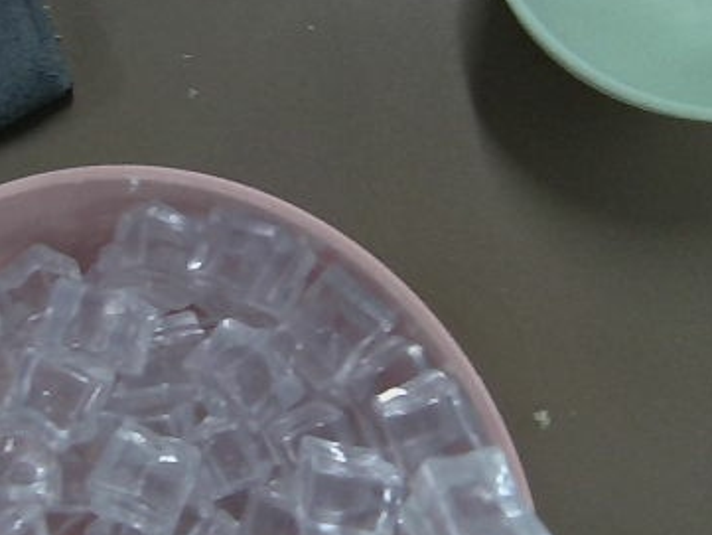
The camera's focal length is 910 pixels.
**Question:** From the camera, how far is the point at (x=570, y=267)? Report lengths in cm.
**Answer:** 30.3 centimeters

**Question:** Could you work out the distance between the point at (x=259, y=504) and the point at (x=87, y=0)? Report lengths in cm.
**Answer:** 18.7 centimeters

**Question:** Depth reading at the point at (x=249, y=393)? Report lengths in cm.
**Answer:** 24.8 centimeters

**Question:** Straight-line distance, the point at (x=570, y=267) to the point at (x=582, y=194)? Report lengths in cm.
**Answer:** 2.4 centimeters

